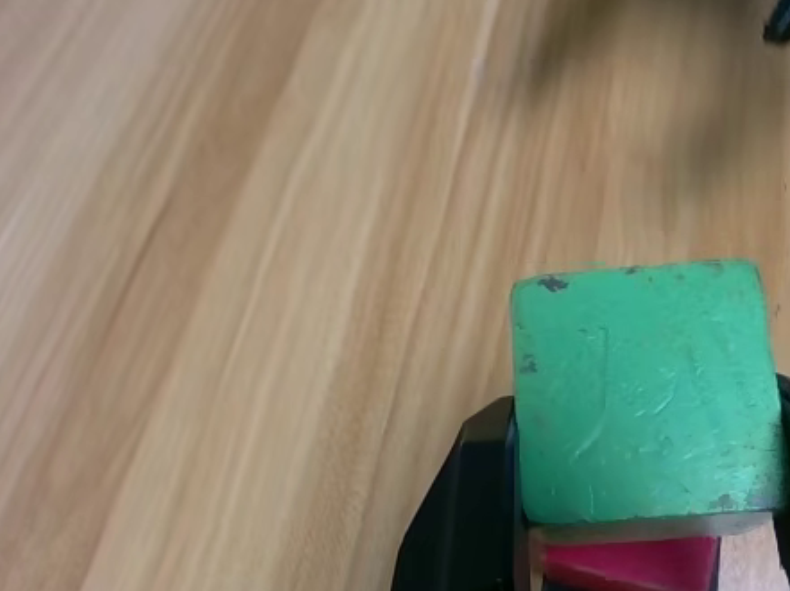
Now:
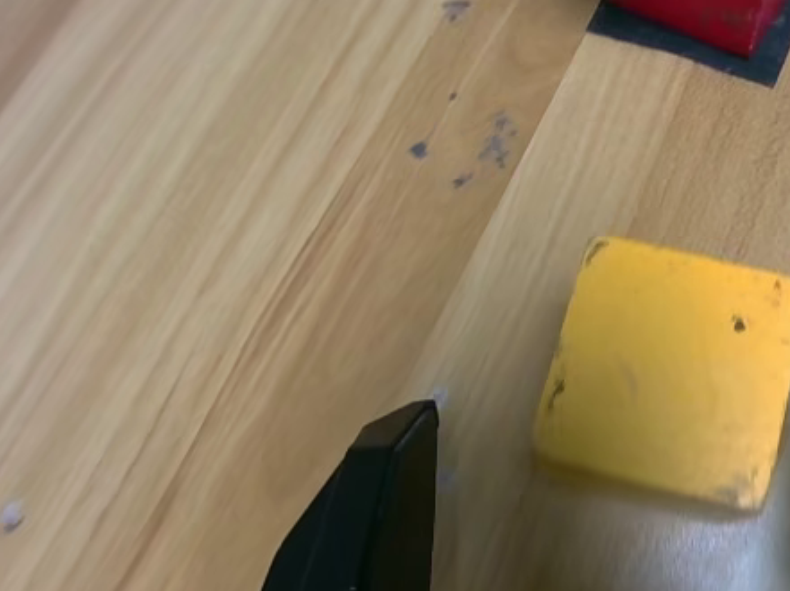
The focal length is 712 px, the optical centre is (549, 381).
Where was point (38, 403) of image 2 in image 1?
out of view
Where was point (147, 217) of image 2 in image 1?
out of view
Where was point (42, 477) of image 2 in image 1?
out of view
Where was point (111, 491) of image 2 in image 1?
out of view
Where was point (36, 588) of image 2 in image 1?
out of view
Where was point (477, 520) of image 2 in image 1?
out of view
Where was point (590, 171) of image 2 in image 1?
out of view
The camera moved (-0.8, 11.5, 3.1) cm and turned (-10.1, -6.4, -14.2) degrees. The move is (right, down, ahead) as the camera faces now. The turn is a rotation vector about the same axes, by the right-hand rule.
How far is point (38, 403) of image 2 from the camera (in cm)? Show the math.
In image 1: out of view, so can't triangulate
Estimated depth ≈ 16.4 cm
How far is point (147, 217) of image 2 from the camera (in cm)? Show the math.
In image 1: out of view, so can't triangulate
Estimated depth ≈ 17.5 cm
